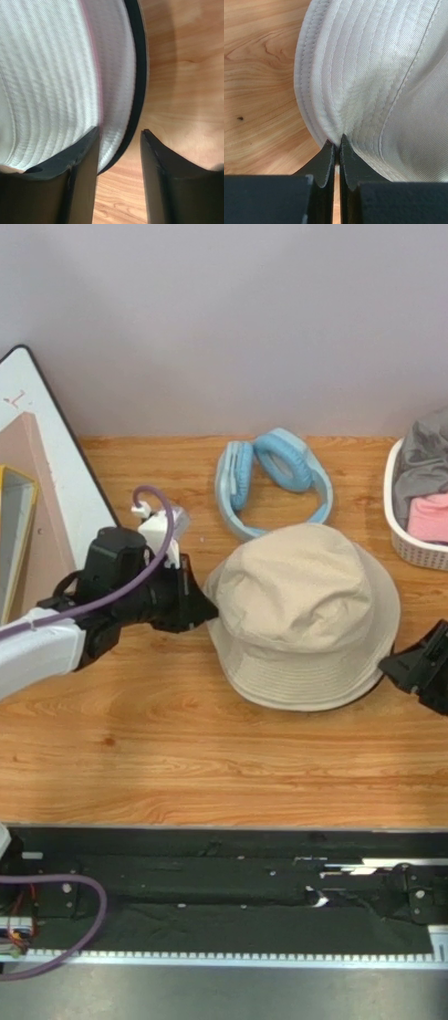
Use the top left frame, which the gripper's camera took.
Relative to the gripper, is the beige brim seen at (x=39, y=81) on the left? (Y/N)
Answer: Y
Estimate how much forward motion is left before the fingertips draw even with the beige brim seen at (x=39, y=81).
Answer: 1.8 cm
